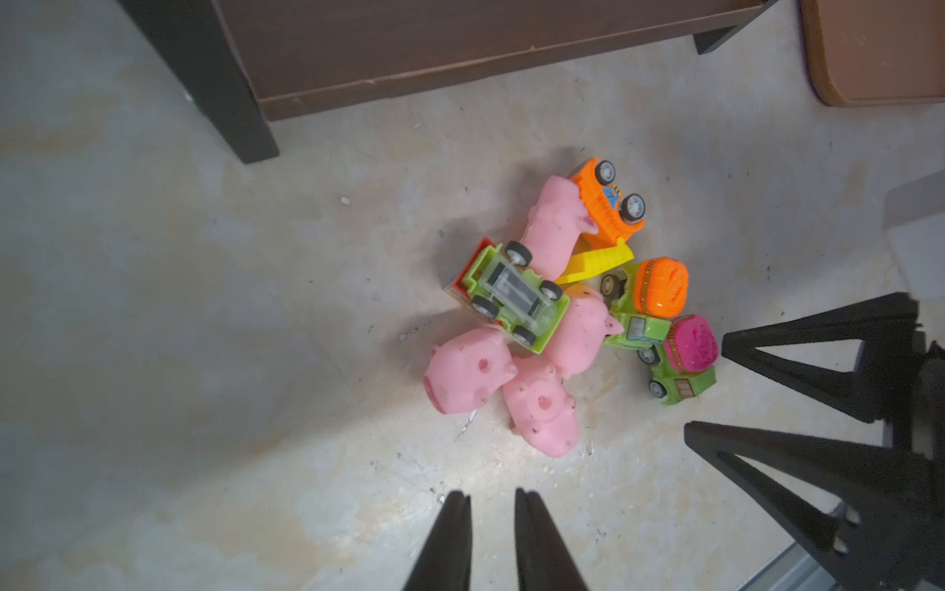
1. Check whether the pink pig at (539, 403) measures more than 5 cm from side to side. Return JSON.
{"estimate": false}
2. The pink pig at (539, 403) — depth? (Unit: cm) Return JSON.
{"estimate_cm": 15.9}
